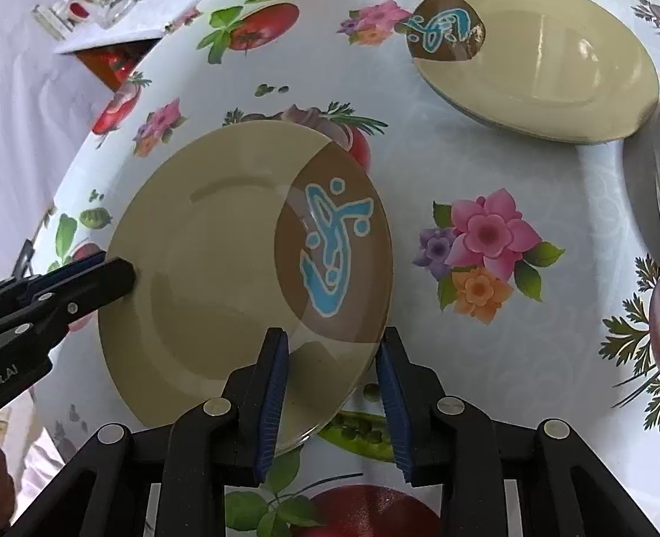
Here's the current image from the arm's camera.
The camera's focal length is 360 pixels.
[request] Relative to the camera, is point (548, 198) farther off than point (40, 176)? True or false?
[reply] false
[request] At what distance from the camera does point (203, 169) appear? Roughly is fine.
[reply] 16 cm
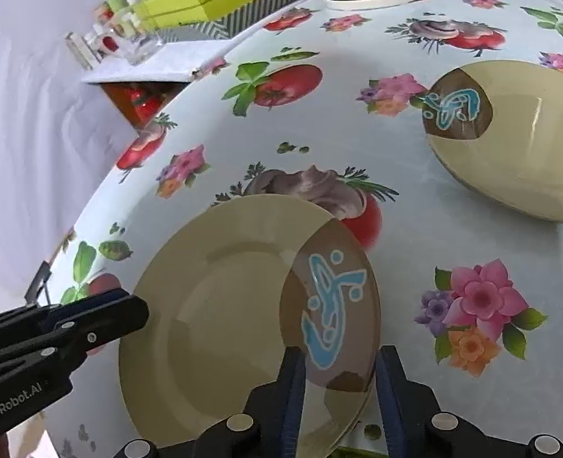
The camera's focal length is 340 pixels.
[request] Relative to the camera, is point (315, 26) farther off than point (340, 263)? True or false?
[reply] true
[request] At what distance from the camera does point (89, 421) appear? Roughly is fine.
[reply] 18 cm
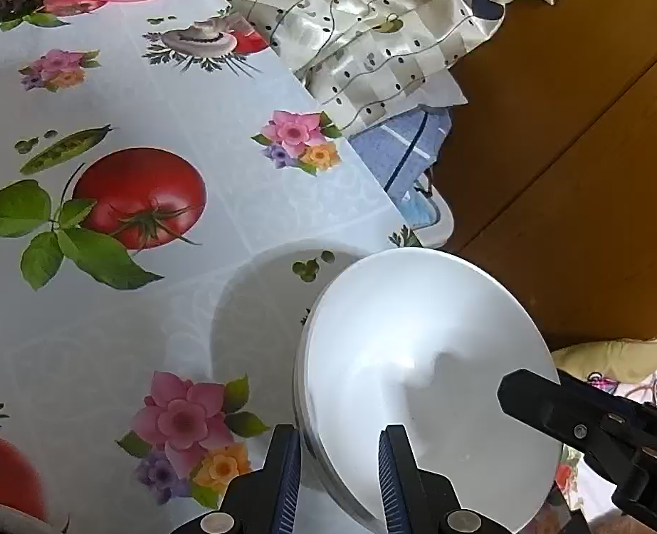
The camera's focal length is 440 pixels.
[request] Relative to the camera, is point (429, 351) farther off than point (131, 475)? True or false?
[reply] true
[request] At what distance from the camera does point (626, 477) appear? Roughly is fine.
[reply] 10 cm
